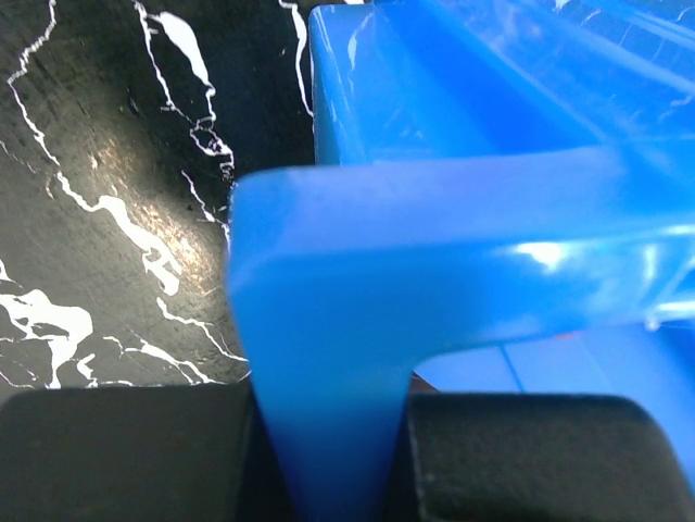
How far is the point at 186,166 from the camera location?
0.577 ft

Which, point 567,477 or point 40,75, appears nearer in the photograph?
point 567,477

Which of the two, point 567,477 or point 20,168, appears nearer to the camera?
point 567,477

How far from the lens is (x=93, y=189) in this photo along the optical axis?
16.8 cm

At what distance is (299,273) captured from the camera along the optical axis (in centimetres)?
4.3

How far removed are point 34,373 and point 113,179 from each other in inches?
3.95

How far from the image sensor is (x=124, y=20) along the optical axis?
0.484ft

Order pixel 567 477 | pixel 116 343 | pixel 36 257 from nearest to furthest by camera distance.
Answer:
pixel 567 477 < pixel 36 257 < pixel 116 343

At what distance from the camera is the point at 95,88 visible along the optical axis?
0.153m

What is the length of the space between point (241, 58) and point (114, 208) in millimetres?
80

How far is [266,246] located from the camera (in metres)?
0.044

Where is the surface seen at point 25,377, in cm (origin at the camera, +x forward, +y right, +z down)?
(19.1, -14.8, 5.2)

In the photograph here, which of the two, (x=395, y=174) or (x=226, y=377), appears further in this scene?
(x=226, y=377)

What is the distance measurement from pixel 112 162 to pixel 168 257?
46 millimetres

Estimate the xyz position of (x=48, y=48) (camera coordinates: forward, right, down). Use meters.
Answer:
(0.144, -0.103, -0.074)

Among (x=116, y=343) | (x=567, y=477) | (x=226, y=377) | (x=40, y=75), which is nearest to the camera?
(x=567, y=477)

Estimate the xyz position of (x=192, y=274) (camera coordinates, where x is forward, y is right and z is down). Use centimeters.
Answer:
(19.8, -7.3, 0.4)

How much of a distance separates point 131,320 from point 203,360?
42mm

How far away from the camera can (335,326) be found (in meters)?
0.047

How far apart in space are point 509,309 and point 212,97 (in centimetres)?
15.6

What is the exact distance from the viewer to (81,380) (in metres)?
0.201

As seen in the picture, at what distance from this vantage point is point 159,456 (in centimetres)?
4.1
